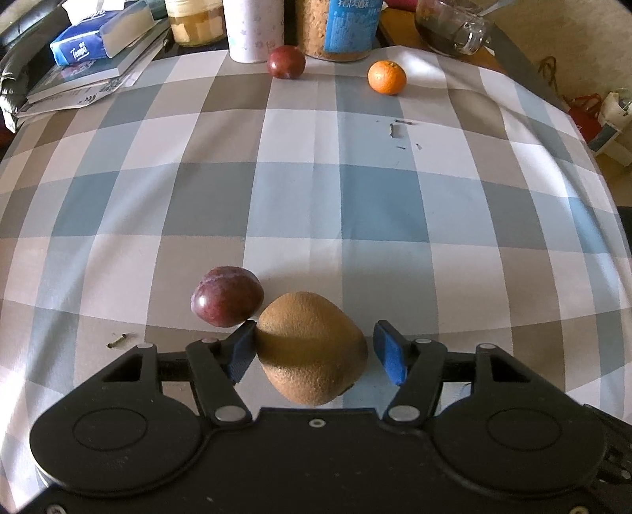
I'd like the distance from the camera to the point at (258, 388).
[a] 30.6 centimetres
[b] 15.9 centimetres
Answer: [b]
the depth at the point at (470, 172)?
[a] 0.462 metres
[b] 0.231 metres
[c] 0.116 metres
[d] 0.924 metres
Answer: [b]
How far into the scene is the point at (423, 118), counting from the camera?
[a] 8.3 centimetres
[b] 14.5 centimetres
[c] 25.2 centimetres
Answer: [c]
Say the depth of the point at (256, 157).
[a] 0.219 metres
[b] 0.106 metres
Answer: [a]
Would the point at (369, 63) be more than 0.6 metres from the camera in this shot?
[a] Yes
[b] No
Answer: [b]
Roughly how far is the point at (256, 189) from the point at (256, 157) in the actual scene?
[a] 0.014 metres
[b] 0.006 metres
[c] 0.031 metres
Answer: [c]
